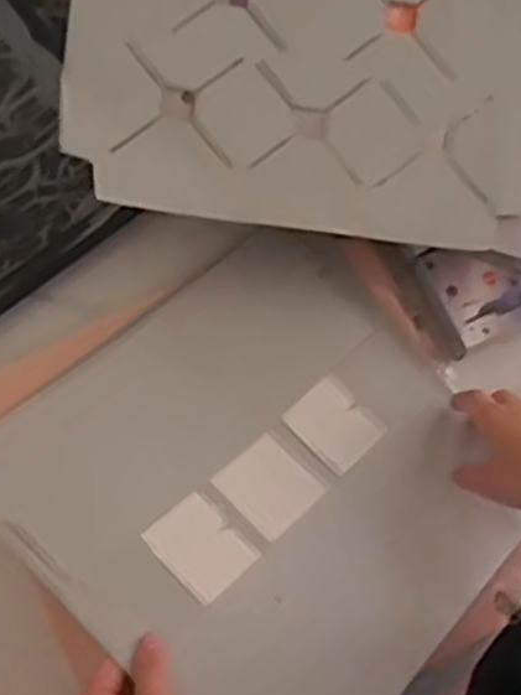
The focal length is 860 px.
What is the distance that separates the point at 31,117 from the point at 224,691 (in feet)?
1.64

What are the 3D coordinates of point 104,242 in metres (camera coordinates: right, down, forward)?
(-0.131, -0.089, 0.735)

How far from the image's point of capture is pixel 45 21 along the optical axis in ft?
2.53

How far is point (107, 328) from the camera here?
69.0cm

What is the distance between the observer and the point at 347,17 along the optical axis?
658 millimetres

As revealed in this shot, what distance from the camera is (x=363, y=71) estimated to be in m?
0.65

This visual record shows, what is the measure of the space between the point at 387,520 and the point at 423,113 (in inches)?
12.17

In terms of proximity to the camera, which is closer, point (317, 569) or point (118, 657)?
point (118, 657)

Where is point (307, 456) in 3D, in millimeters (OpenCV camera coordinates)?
(35, 80, 633)

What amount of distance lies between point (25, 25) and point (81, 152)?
22.5cm

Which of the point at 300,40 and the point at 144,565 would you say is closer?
the point at 144,565

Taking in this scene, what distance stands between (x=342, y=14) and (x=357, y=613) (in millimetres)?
447

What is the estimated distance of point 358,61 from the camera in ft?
2.14

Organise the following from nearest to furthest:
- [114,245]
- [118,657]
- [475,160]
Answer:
[118,657] → [475,160] → [114,245]

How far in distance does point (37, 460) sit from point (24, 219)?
22.6cm

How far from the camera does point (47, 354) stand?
695mm

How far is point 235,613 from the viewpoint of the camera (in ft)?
1.86

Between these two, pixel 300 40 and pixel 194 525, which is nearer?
pixel 194 525

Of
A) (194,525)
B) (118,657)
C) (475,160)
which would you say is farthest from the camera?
(475,160)

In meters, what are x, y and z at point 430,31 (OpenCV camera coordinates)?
(0.132, -0.245, 0.656)

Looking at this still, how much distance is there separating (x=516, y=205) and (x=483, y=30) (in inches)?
5.79

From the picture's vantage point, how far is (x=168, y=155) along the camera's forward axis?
2.056ft

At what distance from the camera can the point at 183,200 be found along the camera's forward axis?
2.037 feet
